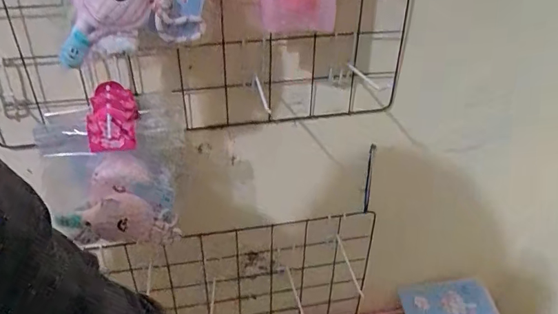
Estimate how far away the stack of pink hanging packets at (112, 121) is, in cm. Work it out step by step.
Opposite edges: (112, 80), (112, 150)
Physical span ≈ 7.6 cm
Span in pixels = 150 − 80 = 70 px
Focal length ≈ 470 px
Distance = focal length × physical span ÷ span in pixels = 470 × 7.6 ÷ 70 = 51.0 cm
